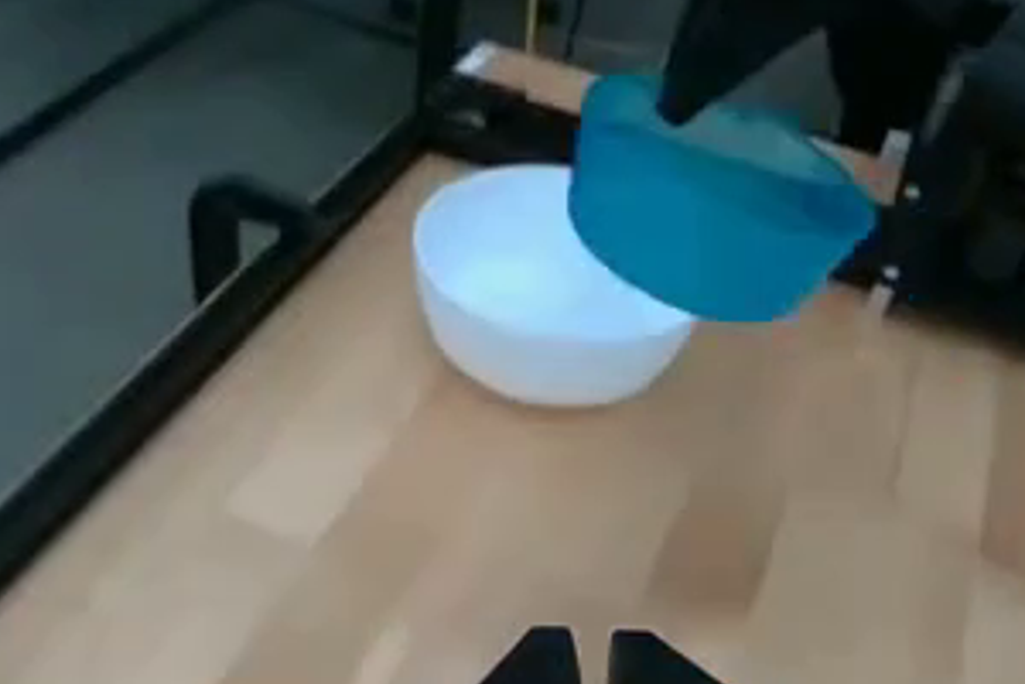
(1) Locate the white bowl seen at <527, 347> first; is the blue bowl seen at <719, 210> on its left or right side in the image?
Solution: right
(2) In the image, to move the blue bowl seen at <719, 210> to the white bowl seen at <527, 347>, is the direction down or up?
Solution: down
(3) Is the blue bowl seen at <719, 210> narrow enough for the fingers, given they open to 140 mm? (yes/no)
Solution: yes
